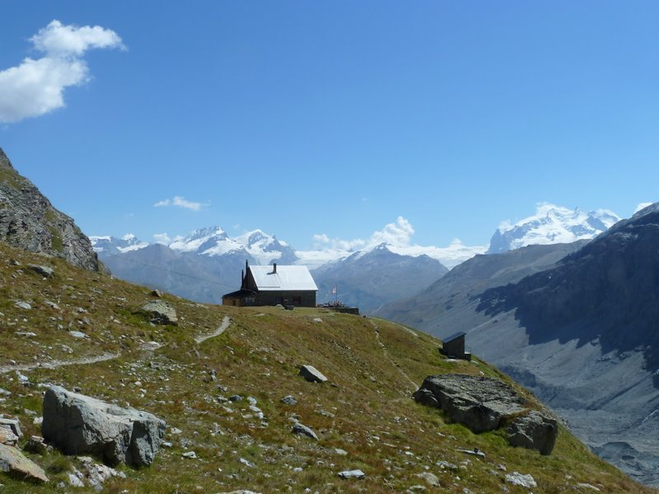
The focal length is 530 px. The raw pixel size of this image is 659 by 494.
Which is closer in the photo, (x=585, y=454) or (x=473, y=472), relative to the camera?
(x=473, y=472)

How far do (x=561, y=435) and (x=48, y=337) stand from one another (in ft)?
180

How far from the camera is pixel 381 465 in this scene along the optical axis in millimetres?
21297

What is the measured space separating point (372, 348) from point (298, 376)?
119ft

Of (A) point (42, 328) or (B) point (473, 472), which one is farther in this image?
(A) point (42, 328)

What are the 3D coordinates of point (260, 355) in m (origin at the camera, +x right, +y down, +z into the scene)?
(-5.40, 8.51, 41.47)

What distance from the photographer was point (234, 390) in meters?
28.3

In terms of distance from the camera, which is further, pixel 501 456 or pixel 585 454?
pixel 585 454

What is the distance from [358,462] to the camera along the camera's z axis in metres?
21.4

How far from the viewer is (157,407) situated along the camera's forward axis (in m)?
21.7

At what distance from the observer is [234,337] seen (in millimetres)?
43156

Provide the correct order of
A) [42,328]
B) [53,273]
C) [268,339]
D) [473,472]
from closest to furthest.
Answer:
[473,472], [42,328], [53,273], [268,339]

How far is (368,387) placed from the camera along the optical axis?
49281 millimetres

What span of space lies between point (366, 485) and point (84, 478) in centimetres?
933

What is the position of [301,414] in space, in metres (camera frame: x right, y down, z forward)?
(-1.40, 8.53, 26.88)

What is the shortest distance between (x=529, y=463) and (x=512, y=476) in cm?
773

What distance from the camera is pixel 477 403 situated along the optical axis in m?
40.5

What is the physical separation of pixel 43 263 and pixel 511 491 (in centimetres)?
3725

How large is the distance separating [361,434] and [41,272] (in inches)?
1065

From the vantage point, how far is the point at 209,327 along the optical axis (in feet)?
147

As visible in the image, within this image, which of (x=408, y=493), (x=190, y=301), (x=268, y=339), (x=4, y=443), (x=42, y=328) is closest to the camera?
(x=4, y=443)

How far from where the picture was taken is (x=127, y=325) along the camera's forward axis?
3659cm

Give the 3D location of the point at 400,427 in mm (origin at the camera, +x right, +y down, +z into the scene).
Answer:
(4236, 10750, 31391)
